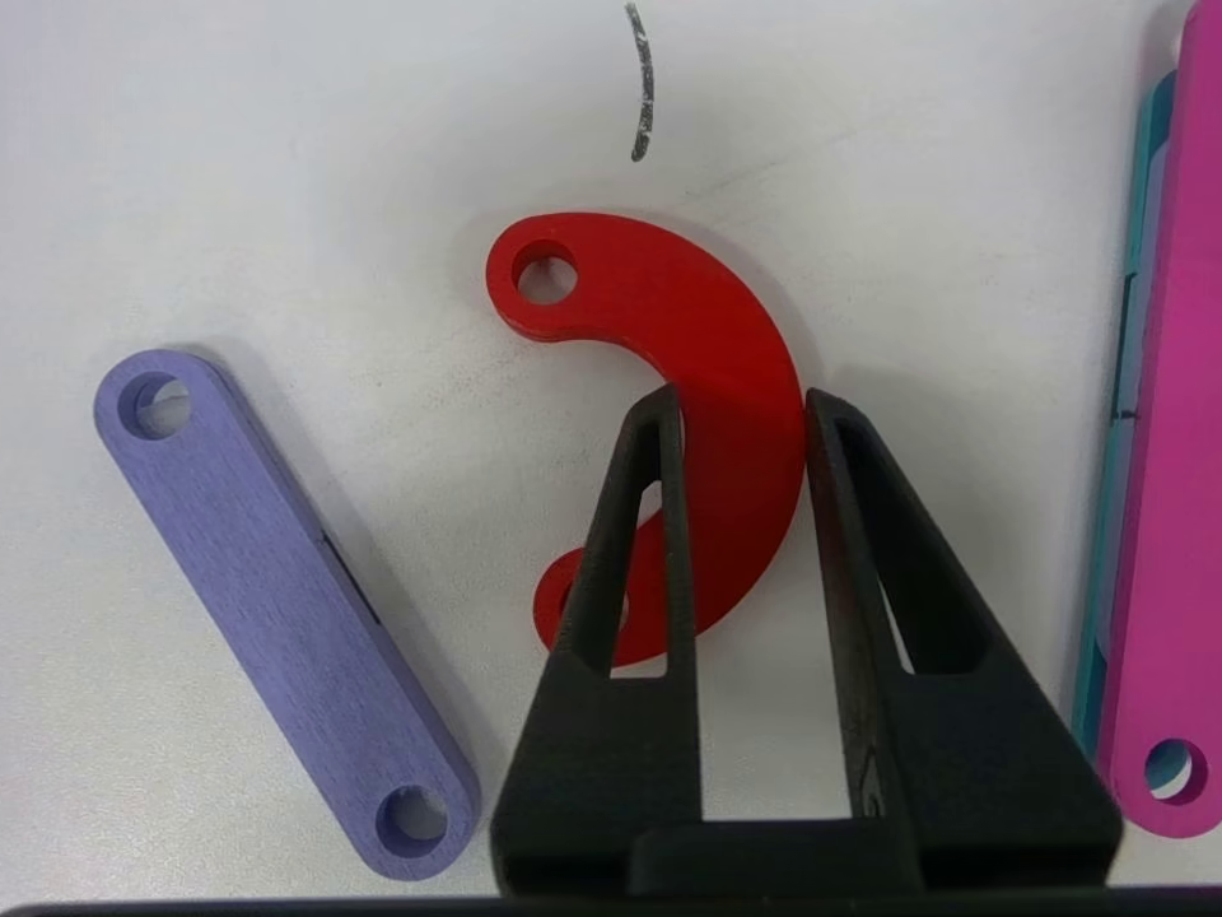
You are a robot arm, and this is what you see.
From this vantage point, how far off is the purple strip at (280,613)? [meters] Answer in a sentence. It's about 0.119 metres away.
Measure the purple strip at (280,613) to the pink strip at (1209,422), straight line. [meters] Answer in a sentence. They're about 0.140 metres apart.
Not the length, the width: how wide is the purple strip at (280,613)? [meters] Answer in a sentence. It's about 0.020 metres across.
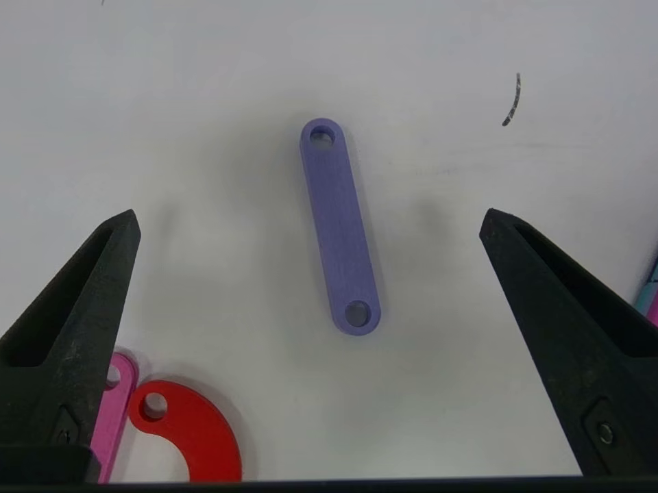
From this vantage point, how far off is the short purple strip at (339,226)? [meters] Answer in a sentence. It's about 0.173 metres away.
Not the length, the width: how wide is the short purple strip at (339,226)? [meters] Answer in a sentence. It's about 0.019 metres across.
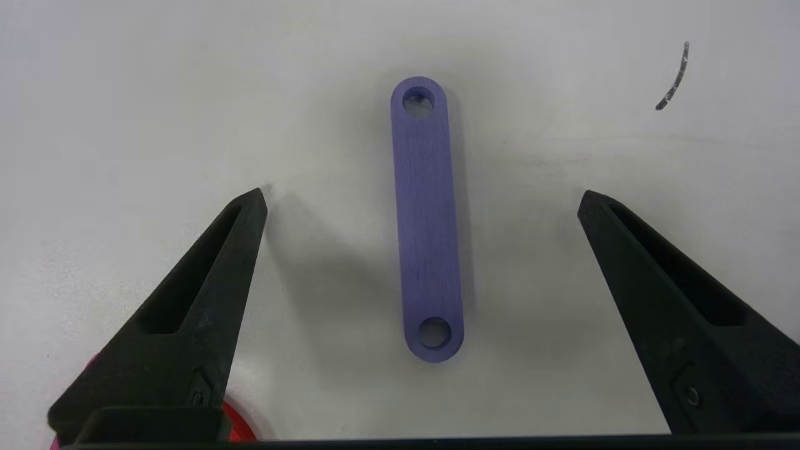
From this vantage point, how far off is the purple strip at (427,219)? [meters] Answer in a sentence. It's about 0.124 metres away.
